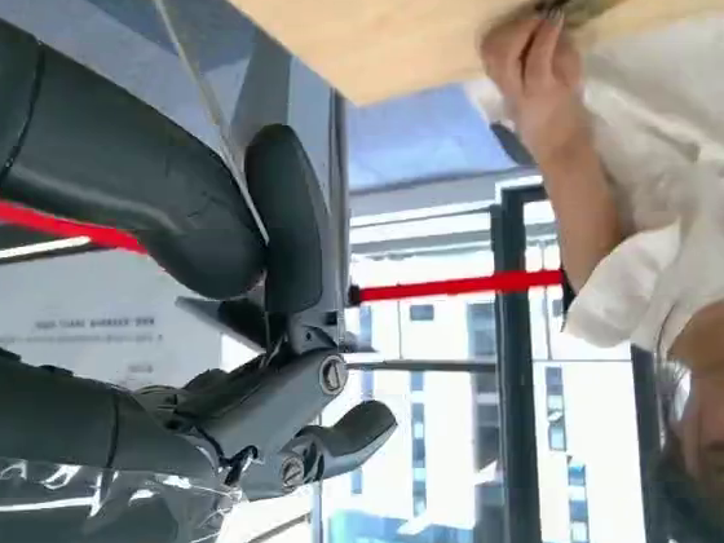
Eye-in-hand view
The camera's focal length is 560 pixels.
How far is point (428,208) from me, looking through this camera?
3.6 m
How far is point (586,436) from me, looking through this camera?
3.4 m
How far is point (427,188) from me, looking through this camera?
3.6 m
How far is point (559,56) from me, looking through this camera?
0.5 m
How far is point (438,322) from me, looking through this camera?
3.9 m
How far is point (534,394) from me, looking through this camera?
3.5 m
